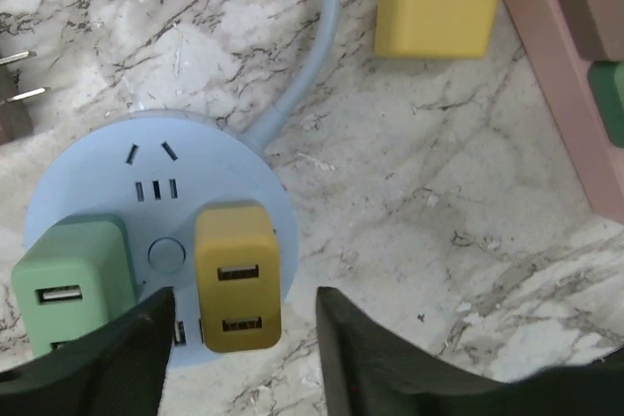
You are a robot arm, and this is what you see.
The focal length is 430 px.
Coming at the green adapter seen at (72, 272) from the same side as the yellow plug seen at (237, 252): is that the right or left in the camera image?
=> right
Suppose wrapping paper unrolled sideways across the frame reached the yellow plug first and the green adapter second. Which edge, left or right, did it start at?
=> right
